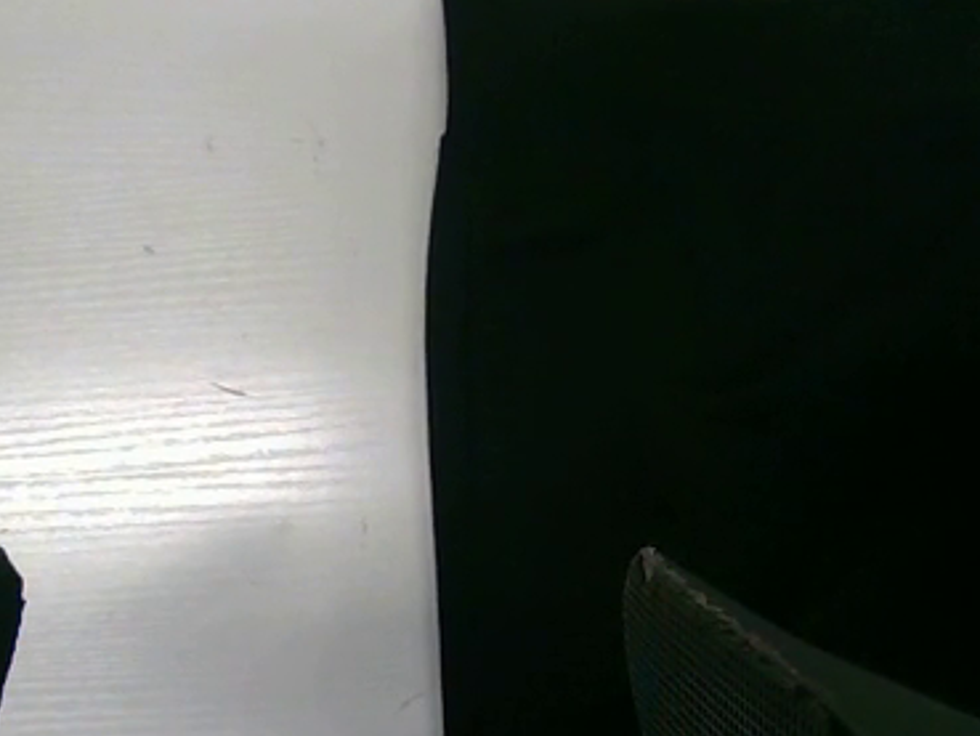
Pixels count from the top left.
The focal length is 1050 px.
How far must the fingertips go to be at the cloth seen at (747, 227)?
about 30.5 cm

